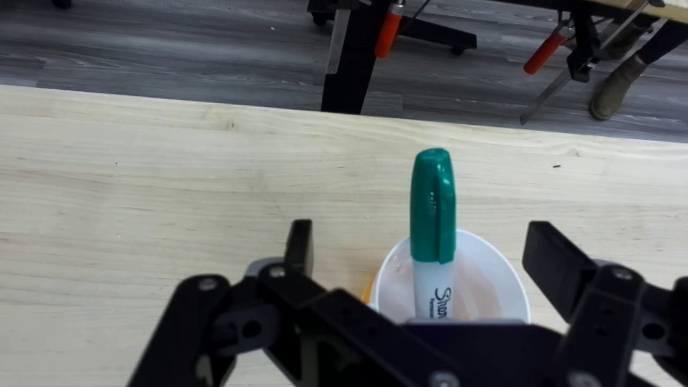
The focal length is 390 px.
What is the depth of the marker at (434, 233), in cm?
17.0
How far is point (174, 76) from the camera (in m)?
1.354
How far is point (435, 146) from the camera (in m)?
0.315
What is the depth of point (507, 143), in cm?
32.7
